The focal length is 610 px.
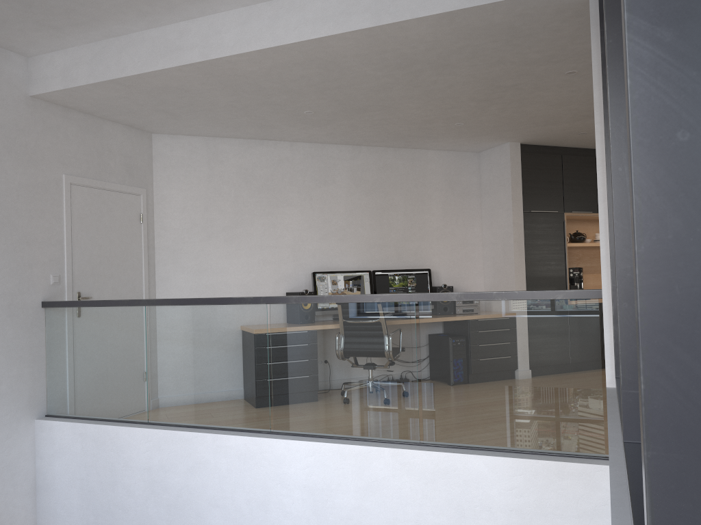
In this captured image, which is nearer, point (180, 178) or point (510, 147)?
point (180, 178)

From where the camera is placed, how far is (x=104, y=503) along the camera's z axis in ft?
14.3

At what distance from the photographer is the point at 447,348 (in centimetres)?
353

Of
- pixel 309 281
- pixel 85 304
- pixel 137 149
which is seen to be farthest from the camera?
pixel 309 281

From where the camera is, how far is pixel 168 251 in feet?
19.8

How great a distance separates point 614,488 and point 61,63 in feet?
15.2

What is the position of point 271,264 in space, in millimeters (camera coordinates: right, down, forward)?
(-836, 25, 6419)

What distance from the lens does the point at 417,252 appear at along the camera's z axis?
7093 mm

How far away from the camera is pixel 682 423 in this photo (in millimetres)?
755

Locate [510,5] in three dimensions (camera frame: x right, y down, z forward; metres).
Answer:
(0.89, -1.44, 3.39)

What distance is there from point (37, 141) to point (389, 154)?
3685 millimetres

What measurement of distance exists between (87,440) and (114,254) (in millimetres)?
1735

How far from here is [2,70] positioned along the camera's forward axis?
4.51 m

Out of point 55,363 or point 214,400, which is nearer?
point 214,400

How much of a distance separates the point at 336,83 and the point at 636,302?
4.16m

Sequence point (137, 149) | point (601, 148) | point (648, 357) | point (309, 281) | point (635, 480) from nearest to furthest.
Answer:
point (648, 357)
point (635, 480)
point (601, 148)
point (137, 149)
point (309, 281)

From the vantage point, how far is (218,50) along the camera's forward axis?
405cm

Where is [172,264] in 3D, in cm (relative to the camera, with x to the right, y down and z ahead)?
(-177, 2, 603)

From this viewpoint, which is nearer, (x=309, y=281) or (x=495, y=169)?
(x=309, y=281)

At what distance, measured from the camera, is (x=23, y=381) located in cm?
457

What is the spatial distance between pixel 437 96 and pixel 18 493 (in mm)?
4487

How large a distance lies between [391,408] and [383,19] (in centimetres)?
232

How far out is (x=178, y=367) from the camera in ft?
14.0
